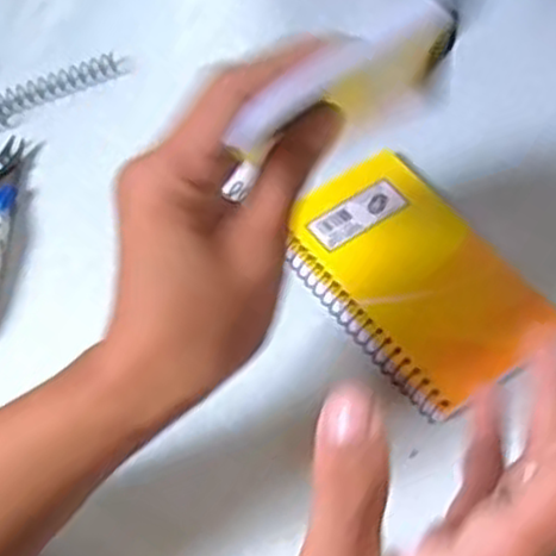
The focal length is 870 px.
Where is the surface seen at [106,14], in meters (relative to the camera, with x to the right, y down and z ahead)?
(-0.102, -0.156, 0.514)

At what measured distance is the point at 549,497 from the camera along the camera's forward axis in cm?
21.4

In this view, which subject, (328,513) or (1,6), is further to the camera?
(1,6)

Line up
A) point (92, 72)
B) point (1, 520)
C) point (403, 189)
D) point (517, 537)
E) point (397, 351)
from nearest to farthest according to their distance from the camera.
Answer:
1. point (517, 537)
2. point (1, 520)
3. point (397, 351)
4. point (403, 189)
5. point (92, 72)

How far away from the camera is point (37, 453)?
28.3cm

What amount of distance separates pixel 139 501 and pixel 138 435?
87mm

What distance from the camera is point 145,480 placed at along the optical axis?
1.233 feet

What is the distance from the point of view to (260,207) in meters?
0.284

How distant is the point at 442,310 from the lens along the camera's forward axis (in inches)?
16.12

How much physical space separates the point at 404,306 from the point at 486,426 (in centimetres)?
13.4

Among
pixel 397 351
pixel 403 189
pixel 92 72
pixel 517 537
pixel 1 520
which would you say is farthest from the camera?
pixel 92 72

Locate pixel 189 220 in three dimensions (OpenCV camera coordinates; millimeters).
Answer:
(-28, -18, 275)

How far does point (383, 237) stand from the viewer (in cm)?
43.2

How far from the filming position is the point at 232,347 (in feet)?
0.942

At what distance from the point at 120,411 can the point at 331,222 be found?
186mm

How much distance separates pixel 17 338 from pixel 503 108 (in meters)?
0.288

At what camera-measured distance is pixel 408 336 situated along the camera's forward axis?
0.404 meters

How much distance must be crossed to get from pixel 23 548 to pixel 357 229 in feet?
0.737

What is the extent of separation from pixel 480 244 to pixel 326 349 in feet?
0.308

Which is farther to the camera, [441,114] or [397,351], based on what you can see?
[441,114]

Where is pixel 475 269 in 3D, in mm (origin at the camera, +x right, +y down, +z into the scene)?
(94, -4, 421)

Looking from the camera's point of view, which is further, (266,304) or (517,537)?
(266,304)

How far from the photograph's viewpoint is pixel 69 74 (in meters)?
0.493
